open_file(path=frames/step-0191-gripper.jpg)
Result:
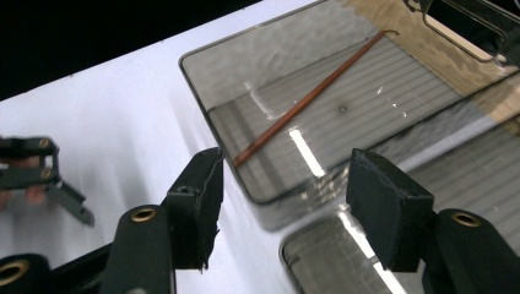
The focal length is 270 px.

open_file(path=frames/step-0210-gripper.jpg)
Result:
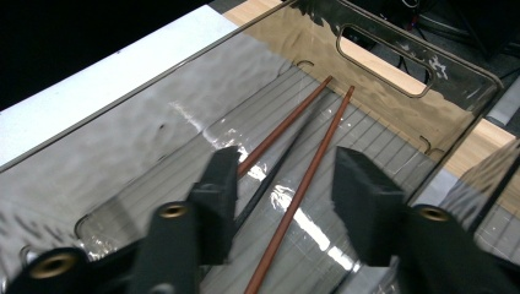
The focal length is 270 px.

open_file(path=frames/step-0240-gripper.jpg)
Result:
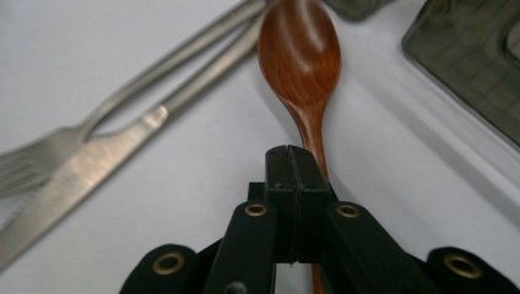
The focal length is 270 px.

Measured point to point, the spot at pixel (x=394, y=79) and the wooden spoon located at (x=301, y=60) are 6.3 cm apart.
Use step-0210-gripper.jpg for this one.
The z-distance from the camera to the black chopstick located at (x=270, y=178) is 21.1 cm.
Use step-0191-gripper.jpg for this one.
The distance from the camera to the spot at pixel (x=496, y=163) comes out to 23.0 cm.
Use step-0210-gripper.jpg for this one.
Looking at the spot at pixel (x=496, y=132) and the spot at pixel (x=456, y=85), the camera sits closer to the spot at pixel (x=456, y=85).
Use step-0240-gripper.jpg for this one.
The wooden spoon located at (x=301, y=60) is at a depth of 10.9 cm.
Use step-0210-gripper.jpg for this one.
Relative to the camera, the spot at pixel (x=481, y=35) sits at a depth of 113.0 cm.
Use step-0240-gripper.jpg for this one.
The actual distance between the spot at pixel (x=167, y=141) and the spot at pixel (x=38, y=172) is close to 6.0 cm.
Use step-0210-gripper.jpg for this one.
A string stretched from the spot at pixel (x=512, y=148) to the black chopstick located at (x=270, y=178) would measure 15.1 cm.
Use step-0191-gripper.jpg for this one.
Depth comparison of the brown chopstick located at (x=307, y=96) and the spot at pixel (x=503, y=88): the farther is the brown chopstick located at (x=307, y=96).
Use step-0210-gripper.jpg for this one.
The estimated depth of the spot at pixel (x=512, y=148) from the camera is 15.3 cm.
